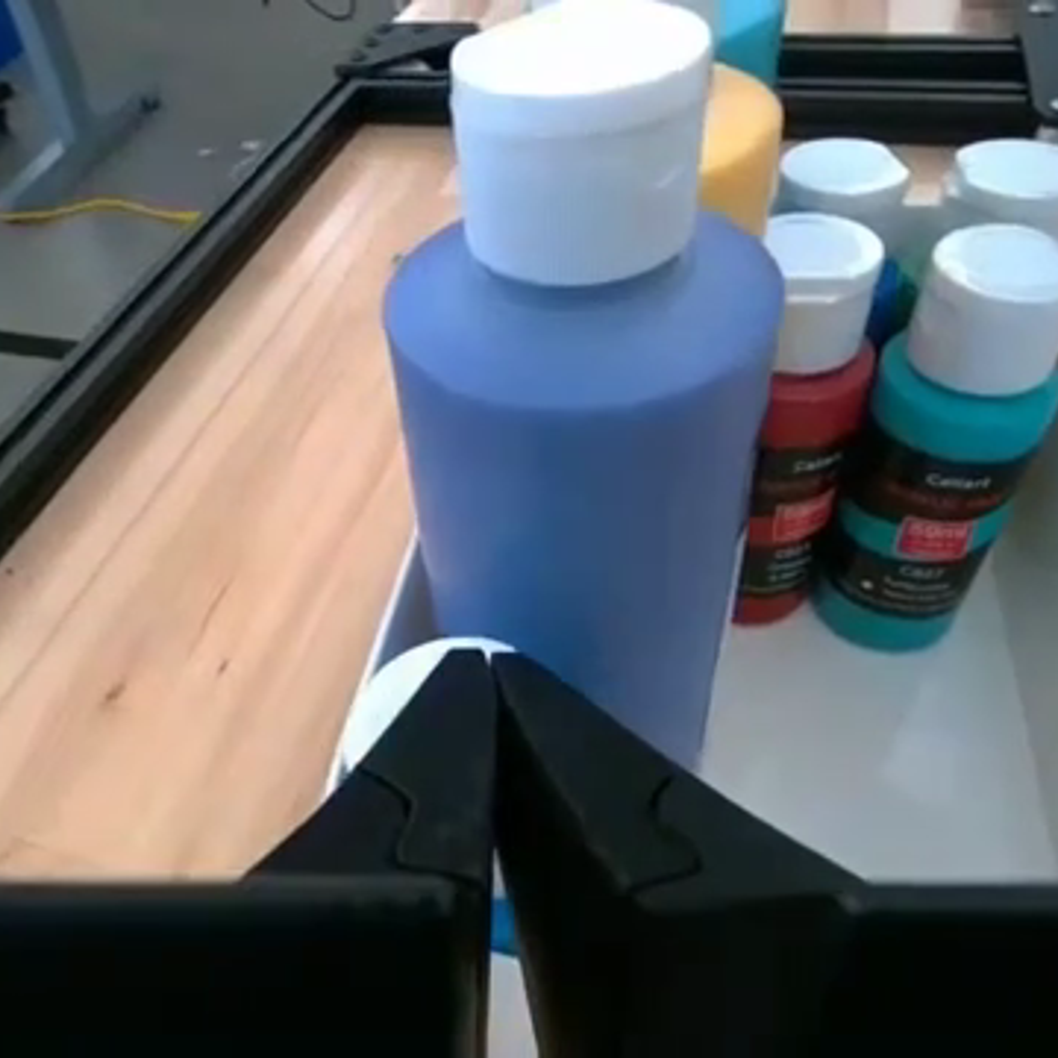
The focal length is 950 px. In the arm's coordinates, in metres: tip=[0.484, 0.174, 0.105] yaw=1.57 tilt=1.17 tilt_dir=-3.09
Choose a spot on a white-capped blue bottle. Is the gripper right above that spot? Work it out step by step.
White-capped blue bottle: at (583, 307)
Where the gripper would land: (524, 1050)
Gap right in the picture ≈ 0.014 m
Gap up in the picture ≈ 0.029 m
Picture right, in the arm's axes = (cos(yaw), sin(yaw)) = (cos(1.57), sin(1.57)) = (0.001, 1.000)
Picture up, in the arm's axes = (-sin(yaw), cos(yaw)) = (-1.000, 0.001)
Move = gap right × picture right + gap up × picture up = 0.014 × (0.001, 1.000) + 0.029 × (-1.000, 0.001) = (-0.029, 0.014) m
Goal = tip + move = (0.484, 0.174) + (-0.029, 0.014) = (0.455, 0.188) m
Distance to move = √((-0.029)² + 0.014²) = 0.032 m
Lined up (within 0.02 m)? 0.032 ≥ 0.02, so no
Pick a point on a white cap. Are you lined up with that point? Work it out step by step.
White cap: at (1006, 280)
Where the gripper would land: (524, 1050)
Gap right in the picture ≈ 0.099 m
Gap up in the picture ≈ 0.090 m
Picture right, in the arm's axes = (cos(yaw), sin(yaw)) = (cos(1.57), sin(1.57)) = (0.001, 1.000)
Picture up, in the arm's axes = (-sin(yaw), cos(yaw)) = (-1.000, 0.001)
Move = gap right × picture right + gap up × picture up = 0.099 × (0.001, 1.000) + 0.090 × (-1.000, 0.001) = (-0.090, 0.099) m
Goal = tip + move = (0.484, 0.174) + (-0.090, 0.099) = (0.394, 0.273) m
Distance to move = √((-0.090)² + 0.099²) = 0.134 m
Lined up (within 0.02 m)? 0.134 ≥ 0.02, so no
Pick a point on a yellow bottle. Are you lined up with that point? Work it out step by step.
Yellow bottle: at (745, 107)
Where the gripper would land: (524, 1050)
Gap right in the picture ≈ 0.046 m
Gap up in the picture ≈ 0.085 m
Picture right, in the arm's axes = (cos(yaw), sin(yaw)) = (cos(1.57), sin(1.57)) = (0.001, 1.000)
Picture up, in the arm's axes = (-sin(yaw), cos(yaw)) = (-1.000, 0.001)
Move = gap right × picture right + gap up × picture up = 0.046 × (0.001, 1.000) + 0.085 × (-1.000, 0.001) = (-0.085, 0.046) m
Goal = tip + move = (0.484, 0.174) + (-0.085, 0.046) = (0.399, 0.220) m
Distance to move = √((-0.085)² + 0.046²) = 0.097 m
Lined up (within 0.02 m)? 0.097 ≥ 0.02, so no
